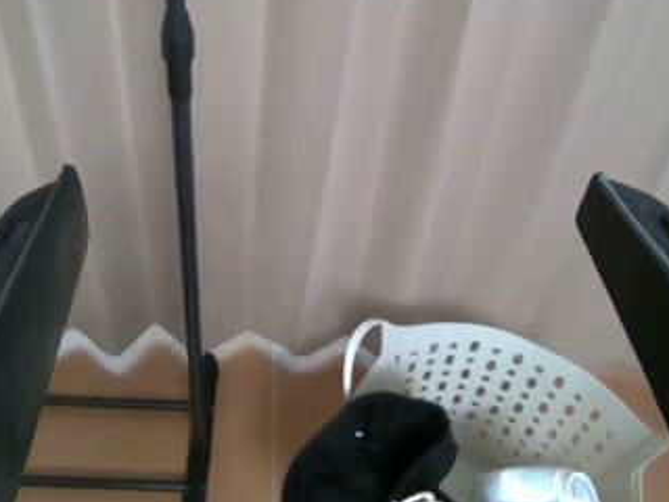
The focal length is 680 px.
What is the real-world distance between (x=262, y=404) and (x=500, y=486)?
54.2cm

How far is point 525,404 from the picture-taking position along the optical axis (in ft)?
3.90

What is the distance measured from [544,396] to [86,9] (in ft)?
3.05

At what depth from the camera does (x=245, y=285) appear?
134.9cm

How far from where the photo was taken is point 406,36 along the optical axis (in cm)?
96.8

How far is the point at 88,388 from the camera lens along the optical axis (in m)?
1.34

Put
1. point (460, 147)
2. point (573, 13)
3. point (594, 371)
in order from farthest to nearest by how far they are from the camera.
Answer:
point (594, 371)
point (460, 147)
point (573, 13)

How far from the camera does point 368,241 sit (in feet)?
4.13

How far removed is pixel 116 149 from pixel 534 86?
0.66 metres

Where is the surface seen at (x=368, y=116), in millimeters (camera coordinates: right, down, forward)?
(52, -208, 1045)

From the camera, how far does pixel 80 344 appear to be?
139.2cm

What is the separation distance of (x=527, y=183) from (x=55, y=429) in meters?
0.97

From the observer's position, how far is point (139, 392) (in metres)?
1.34

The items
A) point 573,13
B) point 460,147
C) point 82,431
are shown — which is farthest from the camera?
point 82,431

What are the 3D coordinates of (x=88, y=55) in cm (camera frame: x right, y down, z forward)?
(-35.1, -28.0, 94.0)

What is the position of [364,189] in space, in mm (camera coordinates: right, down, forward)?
(50, -105, 1155)

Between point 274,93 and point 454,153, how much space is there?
29.6 centimetres

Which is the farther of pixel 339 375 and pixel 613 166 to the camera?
pixel 339 375

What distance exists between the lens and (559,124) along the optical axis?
106.3cm

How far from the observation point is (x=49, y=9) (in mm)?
859

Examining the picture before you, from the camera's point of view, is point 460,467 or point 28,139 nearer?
point 28,139

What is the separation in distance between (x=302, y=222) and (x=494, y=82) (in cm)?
39.4

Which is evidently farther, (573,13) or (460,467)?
(460,467)
